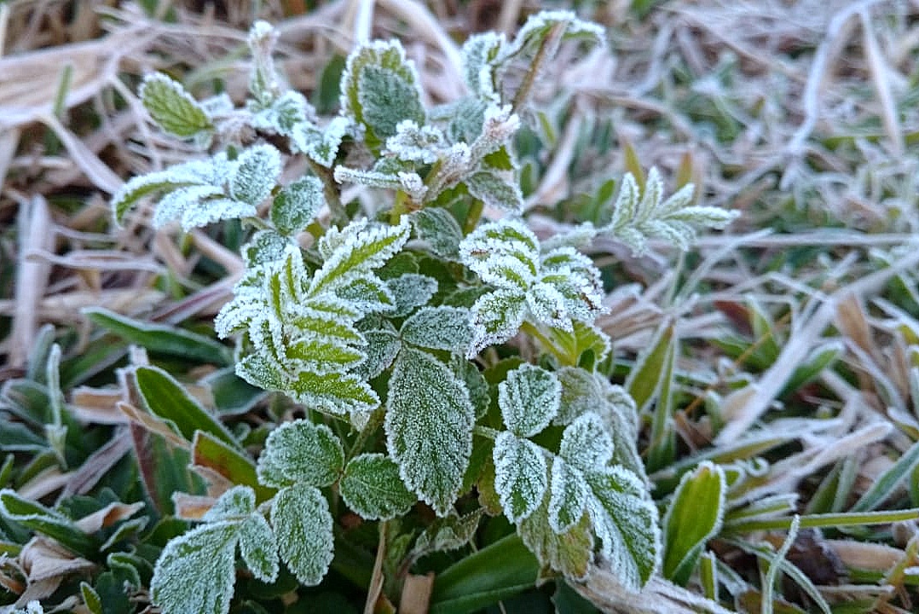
3D dist the frosty leaf near (429,427) to the surface at (843,502): 122 millimetres.
nearer the camera, the surface at (300,195) or the surface at (843,502): The surface at (300,195).
Euclidean distance the surface at (300,195) to the surface at (163,464): 86 millimetres.
the frosty leaf near (429,427) depth from viewpoint: 221 millimetres.
which nearer the surface at (297,489) vs the surface at (163,464): The surface at (297,489).
